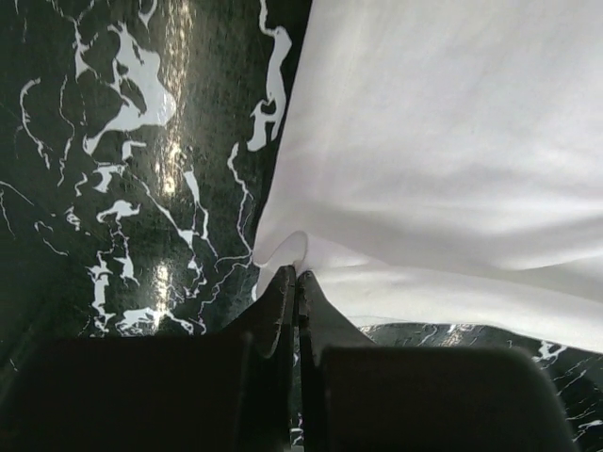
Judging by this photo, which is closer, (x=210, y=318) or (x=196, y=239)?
(x=196, y=239)

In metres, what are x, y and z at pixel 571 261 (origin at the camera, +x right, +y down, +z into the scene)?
(0.159, 0.019, 0.215)

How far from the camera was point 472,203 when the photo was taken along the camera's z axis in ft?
0.629

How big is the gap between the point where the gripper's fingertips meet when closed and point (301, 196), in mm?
51

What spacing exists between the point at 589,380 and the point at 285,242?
0.300 m

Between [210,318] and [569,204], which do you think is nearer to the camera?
[569,204]

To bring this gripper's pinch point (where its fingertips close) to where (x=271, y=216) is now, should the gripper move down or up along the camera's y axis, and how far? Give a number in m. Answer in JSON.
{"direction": "up", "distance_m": 0.026}

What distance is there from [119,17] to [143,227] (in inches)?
3.80

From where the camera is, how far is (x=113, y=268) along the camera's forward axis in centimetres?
20.5

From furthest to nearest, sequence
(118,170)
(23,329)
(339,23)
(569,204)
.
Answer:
(23,329) → (569,204) → (118,170) → (339,23)

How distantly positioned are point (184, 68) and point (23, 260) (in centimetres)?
14.1

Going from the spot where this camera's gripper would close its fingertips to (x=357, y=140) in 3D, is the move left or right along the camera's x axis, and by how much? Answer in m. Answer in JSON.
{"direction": "right", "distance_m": 0.027}

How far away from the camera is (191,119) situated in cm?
16.0

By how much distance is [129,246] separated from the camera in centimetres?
19.7

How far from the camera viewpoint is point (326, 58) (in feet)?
0.487

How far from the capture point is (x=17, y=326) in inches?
8.88

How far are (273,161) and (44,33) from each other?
10.1 centimetres

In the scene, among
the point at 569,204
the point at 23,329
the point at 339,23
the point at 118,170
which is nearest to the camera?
the point at 339,23

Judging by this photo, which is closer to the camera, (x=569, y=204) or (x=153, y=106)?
(x=153, y=106)

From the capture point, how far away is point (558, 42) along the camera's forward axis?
15.1cm

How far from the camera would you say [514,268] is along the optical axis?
8.55 inches

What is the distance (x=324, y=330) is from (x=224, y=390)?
0.052m

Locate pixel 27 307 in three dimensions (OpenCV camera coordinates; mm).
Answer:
(-165, 47, 217)

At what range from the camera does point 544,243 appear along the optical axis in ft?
0.679

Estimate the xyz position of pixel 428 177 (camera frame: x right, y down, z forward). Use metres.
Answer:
(0.062, -0.026, 0.181)

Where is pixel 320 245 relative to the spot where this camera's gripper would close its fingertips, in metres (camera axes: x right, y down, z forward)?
(0.011, -0.011, 0.049)

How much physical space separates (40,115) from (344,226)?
0.486ft
